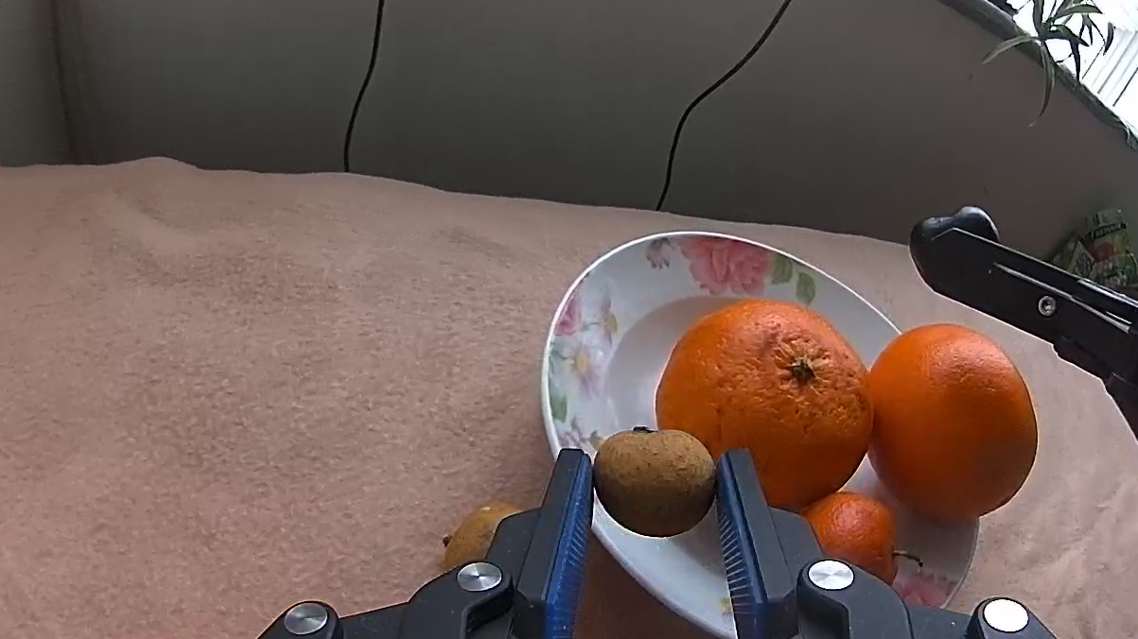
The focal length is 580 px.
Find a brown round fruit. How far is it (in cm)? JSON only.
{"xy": [653, 479], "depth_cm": 11.5}
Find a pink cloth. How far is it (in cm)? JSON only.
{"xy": [195, 403], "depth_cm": 14.4}
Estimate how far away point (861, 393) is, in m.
0.174
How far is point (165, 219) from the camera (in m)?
0.180
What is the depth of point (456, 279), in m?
0.224
